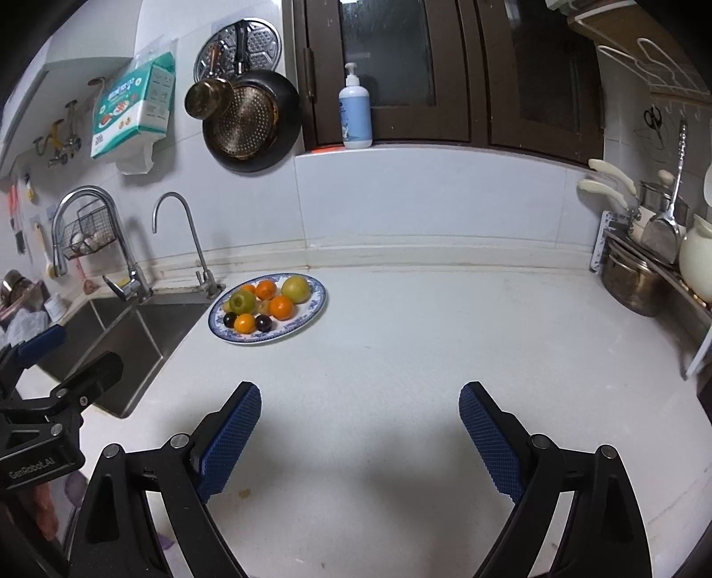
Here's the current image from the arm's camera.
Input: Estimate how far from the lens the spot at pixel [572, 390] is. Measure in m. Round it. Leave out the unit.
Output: 0.26
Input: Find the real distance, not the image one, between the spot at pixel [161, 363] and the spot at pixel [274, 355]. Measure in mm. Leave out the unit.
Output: 225
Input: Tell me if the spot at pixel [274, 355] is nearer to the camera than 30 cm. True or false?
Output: false
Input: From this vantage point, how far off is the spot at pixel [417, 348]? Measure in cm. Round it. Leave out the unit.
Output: 36
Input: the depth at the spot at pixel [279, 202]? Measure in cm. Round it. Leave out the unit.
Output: 53
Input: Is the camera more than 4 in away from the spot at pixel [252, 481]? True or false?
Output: true
